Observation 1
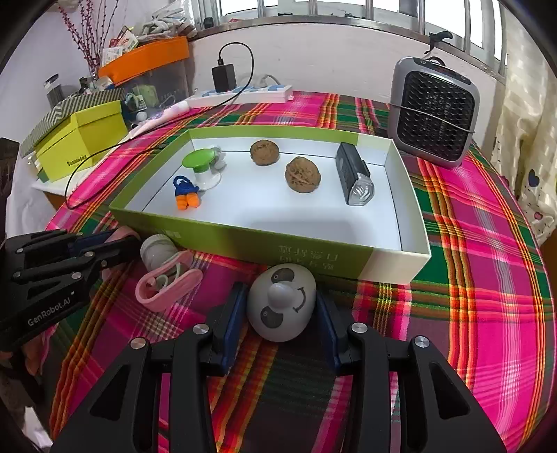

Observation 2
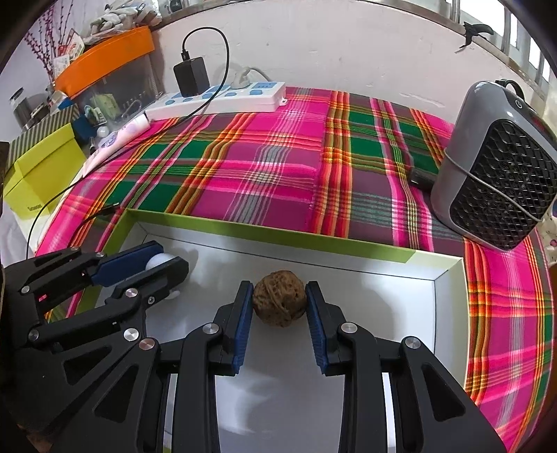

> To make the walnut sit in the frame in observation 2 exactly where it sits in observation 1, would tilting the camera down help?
yes
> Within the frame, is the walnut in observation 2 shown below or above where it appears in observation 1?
below
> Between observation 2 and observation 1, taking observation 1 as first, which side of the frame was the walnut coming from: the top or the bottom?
the top
